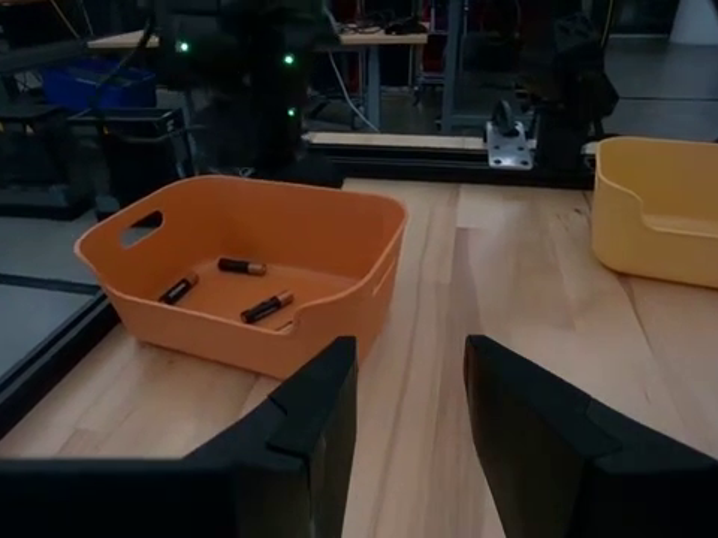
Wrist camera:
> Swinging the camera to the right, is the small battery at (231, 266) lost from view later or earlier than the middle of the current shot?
earlier
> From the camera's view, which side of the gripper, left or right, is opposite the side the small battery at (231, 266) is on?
right
